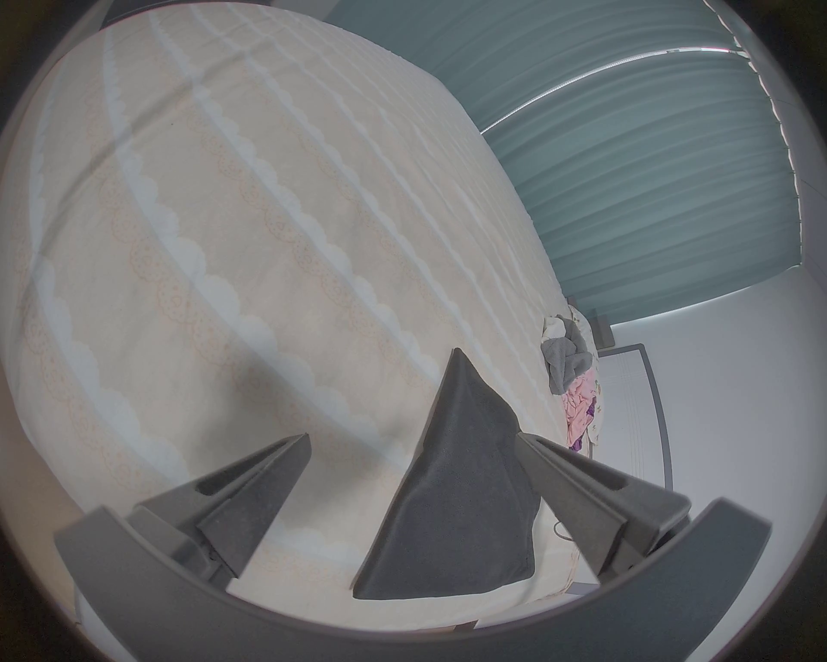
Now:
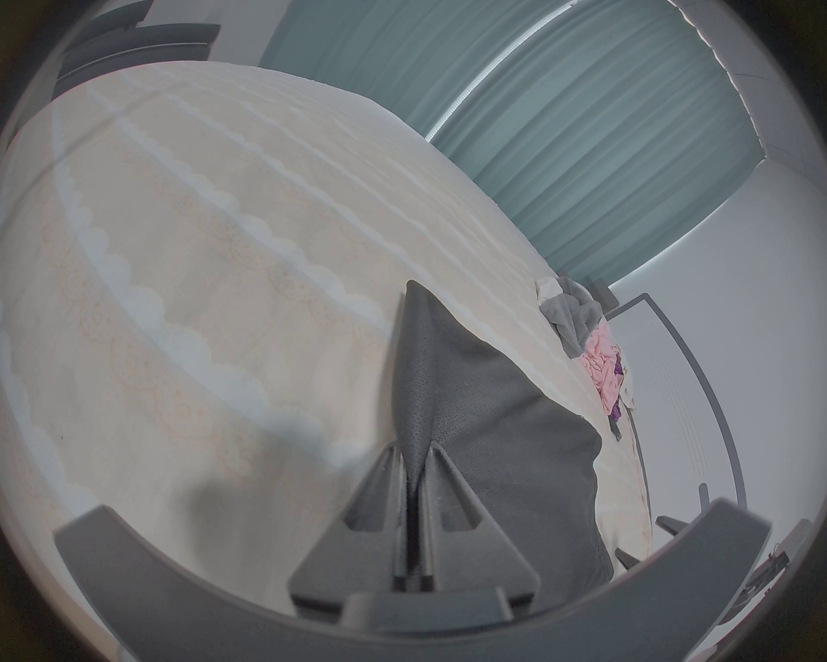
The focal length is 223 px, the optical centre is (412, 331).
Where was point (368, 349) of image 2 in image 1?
[429, 397]
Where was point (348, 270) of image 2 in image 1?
[423, 332]
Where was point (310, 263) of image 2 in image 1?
[401, 328]
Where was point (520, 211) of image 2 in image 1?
[550, 230]
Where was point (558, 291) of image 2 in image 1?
[562, 334]
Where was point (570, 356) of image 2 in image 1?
[553, 392]
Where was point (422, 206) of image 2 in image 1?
[475, 248]
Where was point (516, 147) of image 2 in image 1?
[567, 169]
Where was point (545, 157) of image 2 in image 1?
[592, 188]
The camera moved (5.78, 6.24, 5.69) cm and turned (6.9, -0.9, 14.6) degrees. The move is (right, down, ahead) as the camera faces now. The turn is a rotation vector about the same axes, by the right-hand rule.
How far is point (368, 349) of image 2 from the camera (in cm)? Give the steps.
In image 1: (429, 397)
Lens distortion: small
With the camera's turn undone = (429, 397) rotated by (-6.9, 0.9, -14.6) degrees = (454, 420)
Shift in x = 454 − 368 = 86 px
Pixels from centre = 454 − 412 = 42 px
Depth = (focal length × move right − pixels from centre × move ahead) ÷ shift = (223 × 5.78 − 42 × 5.69) ÷ 86 = (1288.94 − 238.98) ÷ 86 = 1049.96 ÷ 86 = 12.2 cm
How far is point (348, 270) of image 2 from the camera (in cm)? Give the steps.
In image 1: (423, 332)
Lens distortion: small
With the camera's turn undone = (423, 332) rotated by (-6.9, 0.9, -14.6) degrees = (430, 355)
Shift in y = 355 − 270 = 85 px
Pixels from centre = 355 − 331 = 24 px
Depth = (focal length × move down − pixels from centre × move ahead) ÷ shift = (223 × 6.24 − 24 × 5.69) ÷ 85 = (1391.52 − 136.56) ÷ 85 = 1254.96 ÷ 85 = 14.8 cm
